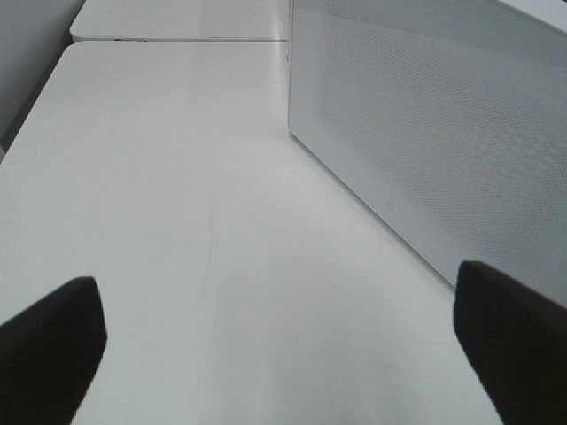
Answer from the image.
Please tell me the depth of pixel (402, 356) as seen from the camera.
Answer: approximately 357 mm
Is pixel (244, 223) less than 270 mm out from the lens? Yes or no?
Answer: no
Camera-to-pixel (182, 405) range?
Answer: approximately 332 mm
